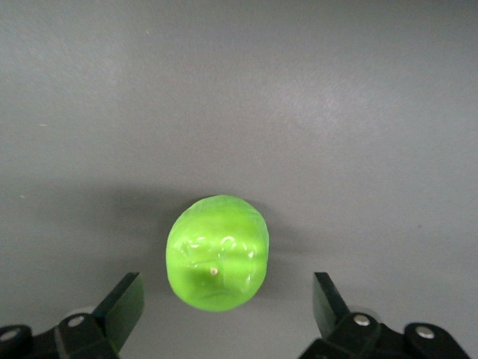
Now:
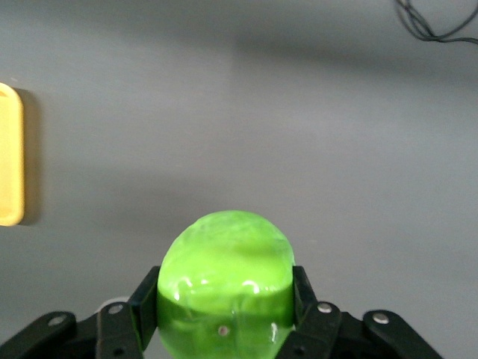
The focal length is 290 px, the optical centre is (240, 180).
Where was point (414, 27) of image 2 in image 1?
out of view
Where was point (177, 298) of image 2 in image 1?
moved
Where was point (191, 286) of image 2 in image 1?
moved
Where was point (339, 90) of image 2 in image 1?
[369, 32]
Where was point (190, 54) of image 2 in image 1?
out of view
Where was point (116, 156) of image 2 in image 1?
out of view
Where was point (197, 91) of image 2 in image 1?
[59, 29]
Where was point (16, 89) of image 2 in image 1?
out of view
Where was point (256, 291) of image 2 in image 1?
moved
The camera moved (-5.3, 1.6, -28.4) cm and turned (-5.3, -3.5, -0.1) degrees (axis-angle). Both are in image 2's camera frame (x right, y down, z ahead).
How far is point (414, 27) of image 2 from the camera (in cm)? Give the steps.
In image 1: out of view, so can't triangulate
Depth by eye ≈ 46.8 cm
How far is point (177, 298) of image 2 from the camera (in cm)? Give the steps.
In image 1: it moved, so can't triangulate
Depth by eye ≈ 13.0 cm
